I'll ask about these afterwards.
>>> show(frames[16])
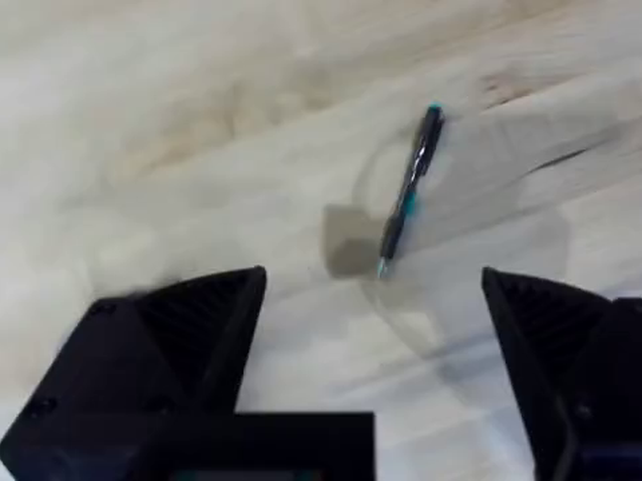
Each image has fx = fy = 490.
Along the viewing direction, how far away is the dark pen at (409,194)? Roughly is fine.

39 centimeters

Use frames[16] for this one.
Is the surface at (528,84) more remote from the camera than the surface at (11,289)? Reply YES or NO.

NO

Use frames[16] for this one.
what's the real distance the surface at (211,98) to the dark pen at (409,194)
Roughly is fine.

18 centimeters

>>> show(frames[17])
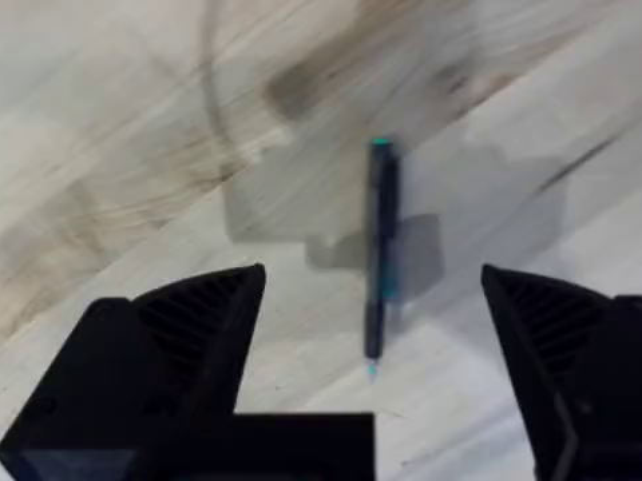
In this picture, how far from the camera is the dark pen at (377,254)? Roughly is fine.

27 centimeters

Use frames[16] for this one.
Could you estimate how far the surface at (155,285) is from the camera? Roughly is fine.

43 centimeters

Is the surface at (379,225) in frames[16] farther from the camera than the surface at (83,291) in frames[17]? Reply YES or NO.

YES

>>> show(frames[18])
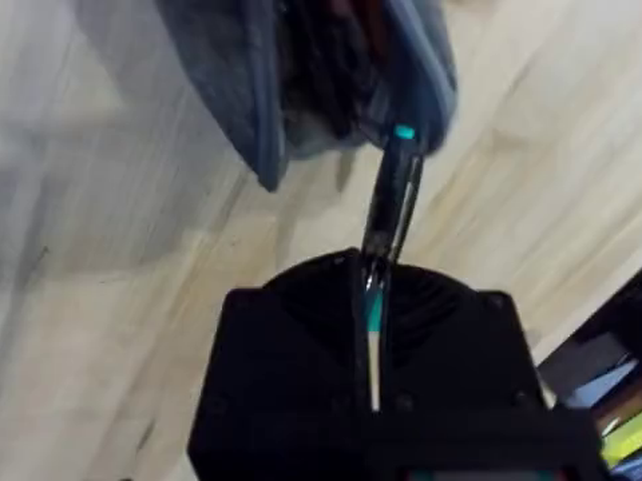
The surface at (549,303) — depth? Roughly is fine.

49 centimeters

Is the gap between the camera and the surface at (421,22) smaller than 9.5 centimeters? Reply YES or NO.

NO

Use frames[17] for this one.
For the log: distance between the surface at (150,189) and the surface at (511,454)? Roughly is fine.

28 centimeters

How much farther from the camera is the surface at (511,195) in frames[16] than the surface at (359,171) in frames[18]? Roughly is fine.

7 centimeters

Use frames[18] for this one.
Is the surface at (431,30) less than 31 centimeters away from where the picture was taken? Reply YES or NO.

YES

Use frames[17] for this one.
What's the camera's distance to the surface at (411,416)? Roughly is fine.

31 centimeters

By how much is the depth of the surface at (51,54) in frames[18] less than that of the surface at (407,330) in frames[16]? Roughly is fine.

18 centimeters

